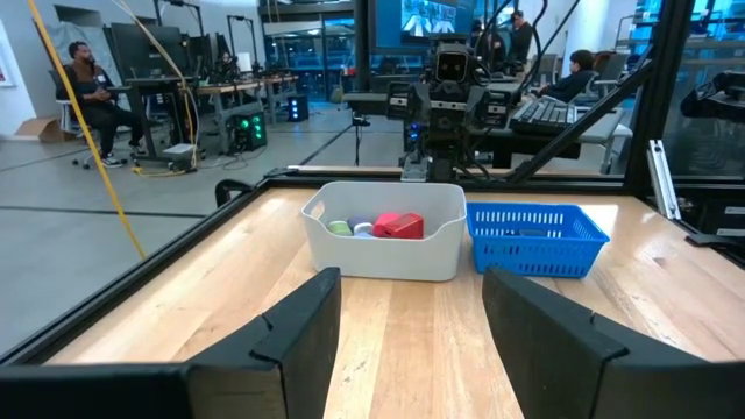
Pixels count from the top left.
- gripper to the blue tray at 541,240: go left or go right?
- Right
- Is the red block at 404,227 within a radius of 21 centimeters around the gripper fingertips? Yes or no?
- No
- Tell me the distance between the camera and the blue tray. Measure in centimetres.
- 41.9 centimeters
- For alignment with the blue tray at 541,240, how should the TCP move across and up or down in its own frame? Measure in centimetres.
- Right by 17.4 centimeters / down by 11.6 centimeters
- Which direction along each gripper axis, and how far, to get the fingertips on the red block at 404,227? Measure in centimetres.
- Right by 2.6 centimeters / down by 12.7 centimeters / forward by 35.4 centimeters
